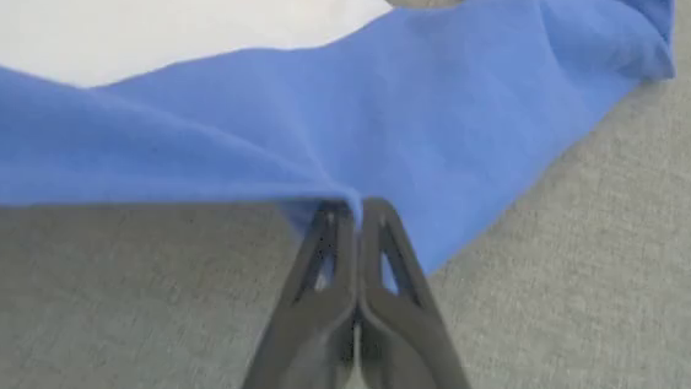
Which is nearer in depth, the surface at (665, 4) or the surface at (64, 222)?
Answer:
the surface at (64, 222)
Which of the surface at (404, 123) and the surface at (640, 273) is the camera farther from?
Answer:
the surface at (640, 273)
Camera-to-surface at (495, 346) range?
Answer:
roughly 19.2 centimeters
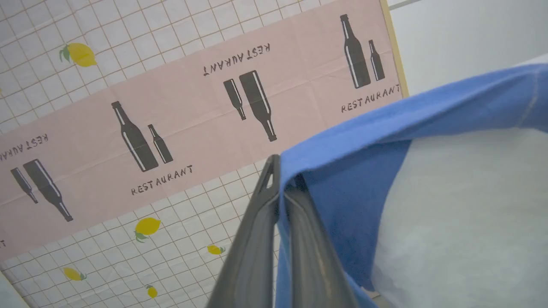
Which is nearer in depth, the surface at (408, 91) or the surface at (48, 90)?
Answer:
the surface at (48, 90)
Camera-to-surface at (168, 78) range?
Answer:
roughly 46.5 centimeters
